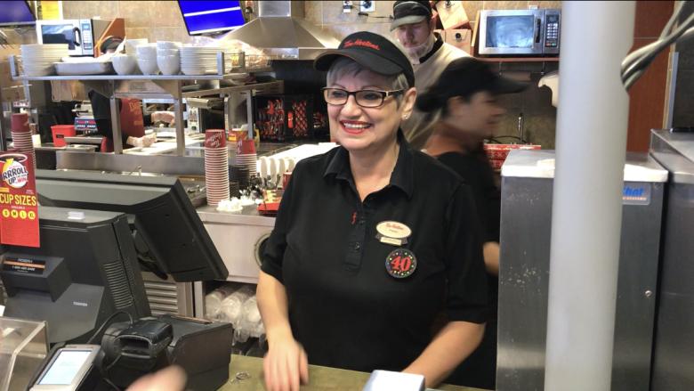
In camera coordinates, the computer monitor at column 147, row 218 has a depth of 4.9 feet.
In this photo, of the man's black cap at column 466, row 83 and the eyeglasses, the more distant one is the man's black cap.
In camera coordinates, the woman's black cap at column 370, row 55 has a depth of 5.2 feet.
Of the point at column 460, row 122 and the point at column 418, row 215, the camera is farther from the point at column 460, row 122.
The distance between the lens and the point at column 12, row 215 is 4.7 feet.
